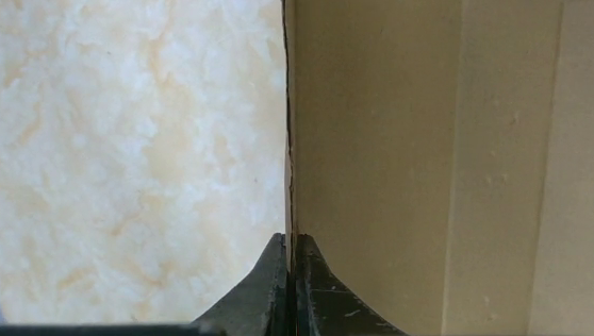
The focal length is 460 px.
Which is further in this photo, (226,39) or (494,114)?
(226,39)

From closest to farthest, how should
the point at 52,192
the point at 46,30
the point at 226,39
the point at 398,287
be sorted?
the point at 398,287, the point at 226,39, the point at 46,30, the point at 52,192

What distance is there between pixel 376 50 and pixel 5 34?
0.371 metres

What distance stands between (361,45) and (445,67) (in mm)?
49

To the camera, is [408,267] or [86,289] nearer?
[408,267]

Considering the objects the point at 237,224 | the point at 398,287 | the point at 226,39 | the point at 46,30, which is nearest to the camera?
the point at 398,287

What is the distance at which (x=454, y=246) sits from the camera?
24.1 centimetres

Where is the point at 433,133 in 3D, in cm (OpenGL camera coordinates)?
(6.7, 1.7, -22.7)

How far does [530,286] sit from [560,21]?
0.129 m

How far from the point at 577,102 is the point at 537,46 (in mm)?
32

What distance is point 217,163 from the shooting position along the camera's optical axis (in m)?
0.331

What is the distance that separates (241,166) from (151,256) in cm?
12.7

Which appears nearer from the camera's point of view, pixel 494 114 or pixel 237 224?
pixel 494 114

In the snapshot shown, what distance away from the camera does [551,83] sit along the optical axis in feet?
0.710

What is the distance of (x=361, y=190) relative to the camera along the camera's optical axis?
8.16 inches

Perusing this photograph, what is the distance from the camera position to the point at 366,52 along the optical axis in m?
0.208

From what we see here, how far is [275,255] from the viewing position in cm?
12.1

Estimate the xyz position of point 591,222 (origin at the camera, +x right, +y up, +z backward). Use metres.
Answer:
(0.141, -0.026, -0.219)

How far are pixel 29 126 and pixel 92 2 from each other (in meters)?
0.144

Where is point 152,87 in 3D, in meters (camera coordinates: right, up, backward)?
(-0.108, 0.060, -0.347)

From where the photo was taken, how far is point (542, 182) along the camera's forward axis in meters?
0.224

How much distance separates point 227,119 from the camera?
1.053 feet

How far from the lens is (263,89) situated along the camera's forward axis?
11.92 inches
